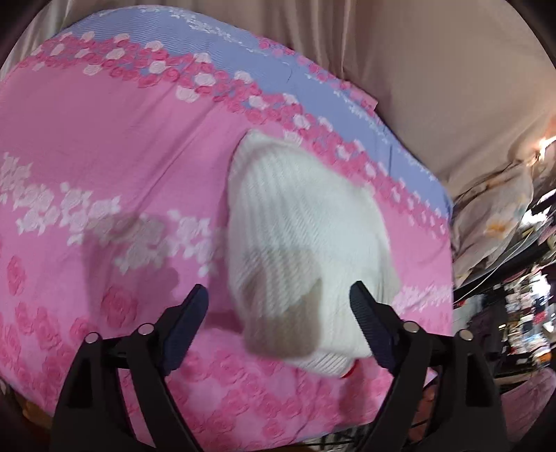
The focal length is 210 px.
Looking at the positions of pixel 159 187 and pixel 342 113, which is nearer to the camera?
pixel 159 187

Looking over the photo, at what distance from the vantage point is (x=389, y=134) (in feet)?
1.897

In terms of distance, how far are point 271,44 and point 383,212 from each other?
51.8cm

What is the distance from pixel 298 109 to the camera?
37.5 centimetres

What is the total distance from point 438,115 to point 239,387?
0.810 meters

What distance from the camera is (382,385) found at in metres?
0.272

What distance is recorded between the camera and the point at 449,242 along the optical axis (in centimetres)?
66.5

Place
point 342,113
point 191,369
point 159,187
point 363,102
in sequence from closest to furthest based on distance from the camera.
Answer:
point 191,369 → point 159,187 → point 342,113 → point 363,102

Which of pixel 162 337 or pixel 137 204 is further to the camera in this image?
pixel 137 204

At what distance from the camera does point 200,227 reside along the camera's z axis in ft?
0.705

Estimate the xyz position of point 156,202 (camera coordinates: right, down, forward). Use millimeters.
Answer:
(-124, -25, 195)

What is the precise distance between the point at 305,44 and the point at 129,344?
67.4 centimetres

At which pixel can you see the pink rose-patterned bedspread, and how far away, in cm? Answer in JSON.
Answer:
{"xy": [104, 156], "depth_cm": 17.0}

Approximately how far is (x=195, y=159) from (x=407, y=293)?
46.6 centimetres

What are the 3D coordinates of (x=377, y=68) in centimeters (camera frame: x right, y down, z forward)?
(27.6, -43.8, 42.4)

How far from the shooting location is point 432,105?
44.7 centimetres

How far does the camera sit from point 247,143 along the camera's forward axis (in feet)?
0.830

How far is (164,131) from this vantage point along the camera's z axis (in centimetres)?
21.8
